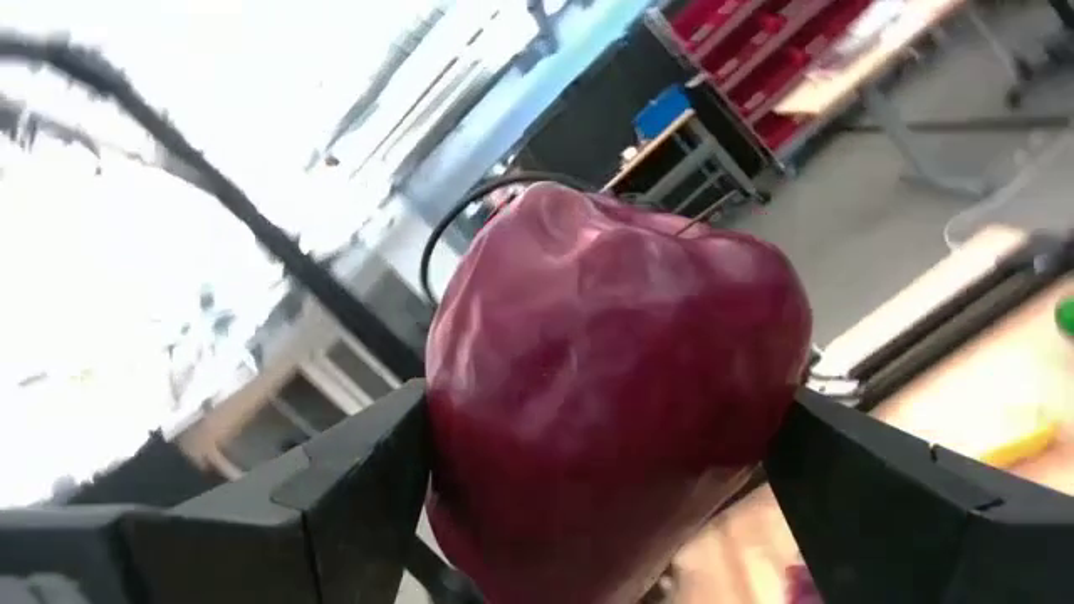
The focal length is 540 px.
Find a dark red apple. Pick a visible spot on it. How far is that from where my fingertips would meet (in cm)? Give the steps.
Where the fingertips would meet: at (591, 398), depth ≈ 10.9 cm
Dark red apple: at (616, 354), depth ≈ 7.7 cm
Forward = object depth − fingertip depth = 7.7 − 10.9 = -3.2 cm
Right of the fingertips ≈ 0.0 cm
Down from the fingertips ≈ -1.2 cm
Straight-line distance = √(forward² + right² + down²) = √((-3.2)² + 0.0² + (-1.2)²) = 3.4 cm
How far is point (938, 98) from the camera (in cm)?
328.9
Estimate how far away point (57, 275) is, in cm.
290.4
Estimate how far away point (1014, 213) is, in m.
2.08
